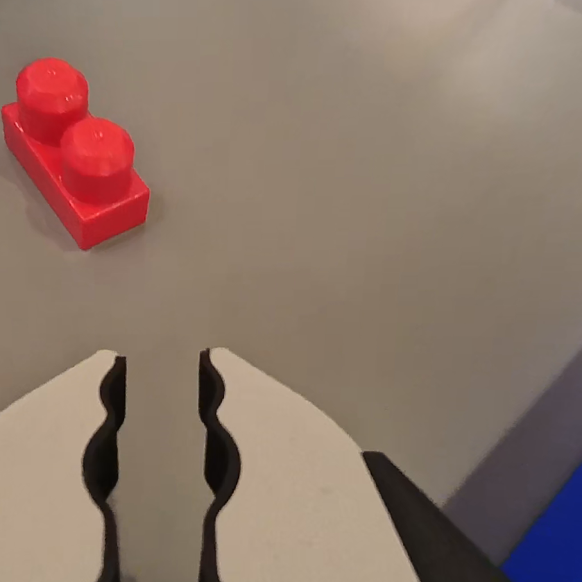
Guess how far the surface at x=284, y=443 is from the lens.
Approximately 9.5 cm.

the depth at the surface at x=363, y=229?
Roughly 27.8 cm.

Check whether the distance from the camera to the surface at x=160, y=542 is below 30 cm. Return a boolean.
True

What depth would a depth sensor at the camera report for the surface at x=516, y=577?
19.7 cm from the camera.

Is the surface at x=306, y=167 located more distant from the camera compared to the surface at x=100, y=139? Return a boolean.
True

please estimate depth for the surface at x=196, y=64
Depth: 29.7 cm.

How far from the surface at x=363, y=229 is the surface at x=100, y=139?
approx 12.7 cm

